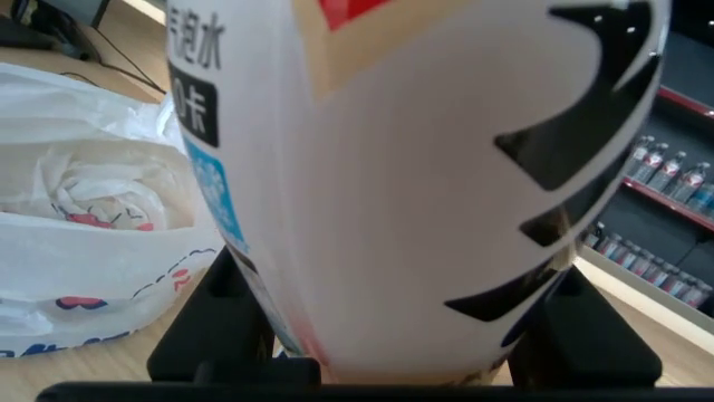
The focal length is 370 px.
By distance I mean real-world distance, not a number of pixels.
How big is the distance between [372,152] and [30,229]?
241 mm

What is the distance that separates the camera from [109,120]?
39.6cm

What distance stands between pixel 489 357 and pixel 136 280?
0.239 meters

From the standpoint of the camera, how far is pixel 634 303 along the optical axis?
1.478 ft

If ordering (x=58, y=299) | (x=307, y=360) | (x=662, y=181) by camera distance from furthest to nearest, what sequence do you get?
(x=662, y=181)
(x=58, y=299)
(x=307, y=360)

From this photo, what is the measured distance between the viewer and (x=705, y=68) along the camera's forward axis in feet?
5.179

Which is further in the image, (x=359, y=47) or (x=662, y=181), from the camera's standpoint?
(x=662, y=181)

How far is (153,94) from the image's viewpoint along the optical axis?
73.9 cm

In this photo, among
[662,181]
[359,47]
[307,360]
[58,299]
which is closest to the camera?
[359,47]

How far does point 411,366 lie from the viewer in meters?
0.069

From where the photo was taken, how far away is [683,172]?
1.548m

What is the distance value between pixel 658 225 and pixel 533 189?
223.2 cm

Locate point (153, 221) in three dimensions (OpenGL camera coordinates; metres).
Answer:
(-0.209, -0.021, -0.381)

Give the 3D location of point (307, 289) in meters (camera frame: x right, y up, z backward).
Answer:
(-0.008, -0.015, -0.061)

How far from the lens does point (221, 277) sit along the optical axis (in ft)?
0.285

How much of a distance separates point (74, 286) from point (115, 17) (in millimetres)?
740

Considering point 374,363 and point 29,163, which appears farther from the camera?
point 29,163

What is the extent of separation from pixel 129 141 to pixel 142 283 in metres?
0.240

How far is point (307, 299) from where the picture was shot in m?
0.063

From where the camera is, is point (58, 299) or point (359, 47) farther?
point (58, 299)

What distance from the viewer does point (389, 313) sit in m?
0.061

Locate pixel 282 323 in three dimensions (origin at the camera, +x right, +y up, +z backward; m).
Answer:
(-0.014, -0.024, -0.072)

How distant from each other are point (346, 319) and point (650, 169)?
2022 mm
